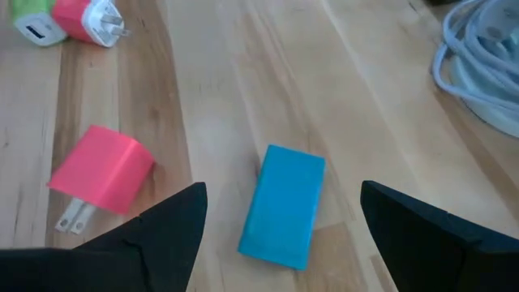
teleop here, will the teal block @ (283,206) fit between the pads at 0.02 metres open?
no
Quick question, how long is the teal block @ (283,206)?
0.06 metres
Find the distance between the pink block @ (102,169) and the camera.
0.13 metres
